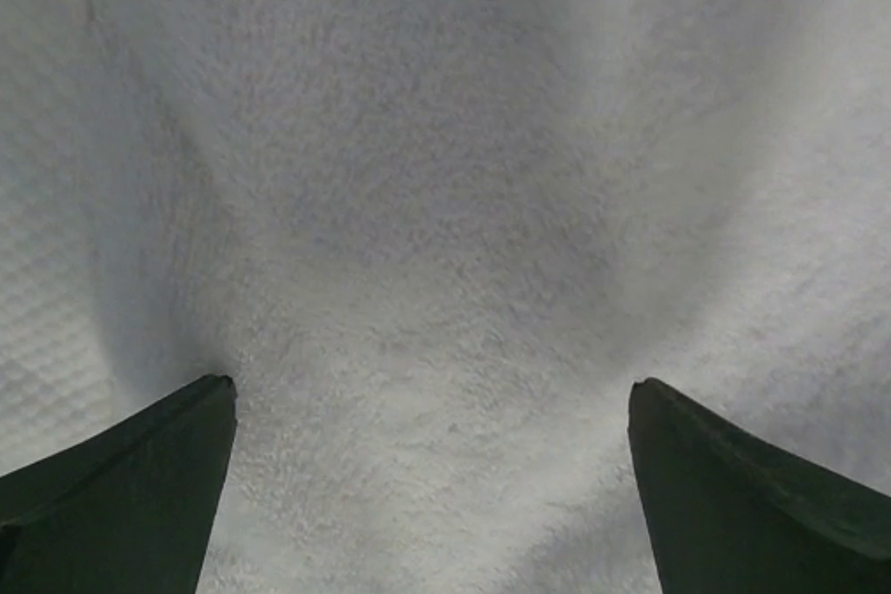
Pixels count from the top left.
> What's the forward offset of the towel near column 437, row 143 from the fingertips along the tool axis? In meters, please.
Around 0.031 m forward.
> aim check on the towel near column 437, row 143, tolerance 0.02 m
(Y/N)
N
